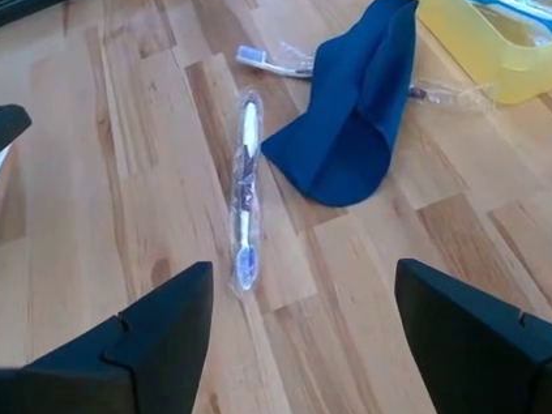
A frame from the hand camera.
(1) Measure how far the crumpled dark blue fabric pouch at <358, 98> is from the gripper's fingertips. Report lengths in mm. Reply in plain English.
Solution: The gap between the jaw tips and the crumpled dark blue fabric pouch at <358, 98> is about 266mm.
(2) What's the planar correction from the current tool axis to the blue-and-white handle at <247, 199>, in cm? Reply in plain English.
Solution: The in-plane displacement from the gripper axis to the blue-and-white handle at <247, 199> amounts to 3.1cm to the left and 6.2cm down.
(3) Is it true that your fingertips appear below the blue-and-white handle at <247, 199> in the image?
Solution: Yes.
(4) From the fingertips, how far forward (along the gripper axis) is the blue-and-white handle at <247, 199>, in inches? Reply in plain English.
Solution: For the fingertips to be even with the blue-and-white handle at <247, 199>, the arm must advance 8.9in.
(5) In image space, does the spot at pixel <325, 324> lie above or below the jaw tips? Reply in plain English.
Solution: The spot at pixel <325, 324> appears below the jaw tips in the picture.
